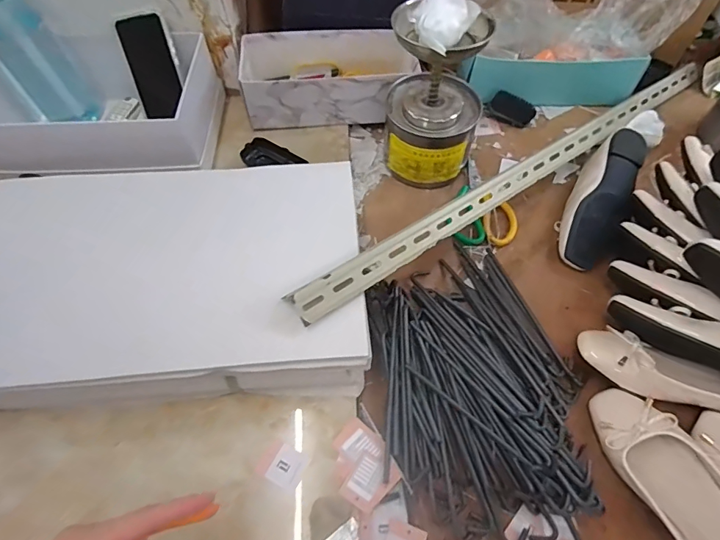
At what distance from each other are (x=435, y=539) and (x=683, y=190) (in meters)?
0.507

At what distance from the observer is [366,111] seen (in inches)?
27.58

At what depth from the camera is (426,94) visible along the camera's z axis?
0.610m

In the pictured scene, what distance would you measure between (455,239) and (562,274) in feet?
0.517

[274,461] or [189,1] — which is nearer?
[274,461]

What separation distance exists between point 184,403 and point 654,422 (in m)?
0.512

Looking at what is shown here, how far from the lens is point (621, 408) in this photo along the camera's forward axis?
47.8 cm

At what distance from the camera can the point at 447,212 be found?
514 mm

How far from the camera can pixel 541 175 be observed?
0.594 m

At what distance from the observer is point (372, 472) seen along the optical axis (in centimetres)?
45.4

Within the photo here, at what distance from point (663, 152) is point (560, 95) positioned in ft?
0.649

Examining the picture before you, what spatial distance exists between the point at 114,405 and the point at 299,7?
2.015ft

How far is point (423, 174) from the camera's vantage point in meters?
0.643

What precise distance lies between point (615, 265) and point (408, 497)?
1.229 ft

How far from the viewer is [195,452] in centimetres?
47.5

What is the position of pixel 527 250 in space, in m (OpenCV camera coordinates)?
(0.247, -0.028, 0.621)

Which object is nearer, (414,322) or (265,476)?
(265,476)

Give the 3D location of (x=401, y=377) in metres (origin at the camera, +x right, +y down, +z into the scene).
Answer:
(0.047, 0.121, 0.488)

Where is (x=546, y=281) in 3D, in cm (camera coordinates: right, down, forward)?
(26.4, 1.5, 59.8)

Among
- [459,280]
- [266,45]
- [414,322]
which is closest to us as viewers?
[414,322]

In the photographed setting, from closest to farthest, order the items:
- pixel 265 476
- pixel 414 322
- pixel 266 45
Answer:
1. pixel 265 476
2. pixel 414 322
3. pixel 266 45

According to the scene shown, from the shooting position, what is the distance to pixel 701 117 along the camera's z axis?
2.451 feet

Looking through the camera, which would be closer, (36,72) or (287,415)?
(287,415)
